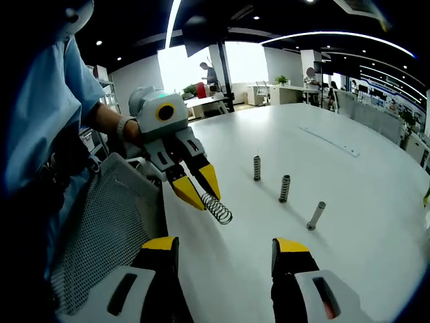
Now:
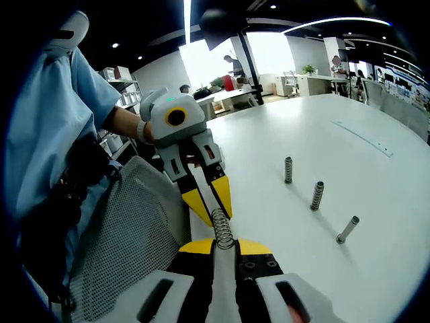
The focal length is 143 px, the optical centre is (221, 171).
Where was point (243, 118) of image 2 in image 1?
[214, 124]
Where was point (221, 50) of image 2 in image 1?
[198, 57]
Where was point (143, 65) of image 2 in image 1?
[121, 67]
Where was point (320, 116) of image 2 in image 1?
[289, 123]
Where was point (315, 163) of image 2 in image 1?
[282, 163]
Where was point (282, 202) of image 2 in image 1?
[252, 196]
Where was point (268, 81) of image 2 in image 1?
[240, 90]
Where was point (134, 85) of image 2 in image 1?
[110, 86]
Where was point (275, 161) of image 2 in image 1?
[244, 162]
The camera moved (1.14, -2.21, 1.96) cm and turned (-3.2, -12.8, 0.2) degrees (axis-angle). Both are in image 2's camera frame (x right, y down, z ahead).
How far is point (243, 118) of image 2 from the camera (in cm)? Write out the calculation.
Same point in image 1: (214, 124)
Lens distortion: small
Without the rotation = (214, 124) rotated by (3.2, 12.8, -0.2) degrees = (246, 114)
Parallax in y = 114 - 118 = -4 px, too small to triangulate
Depth by eye ≈ 66.3 cm
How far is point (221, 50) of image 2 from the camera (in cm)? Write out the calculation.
Same point in image 1: (198, 57)
Lens distortion: too large to triangulate
Depth by eye ≈ 309.0 cm
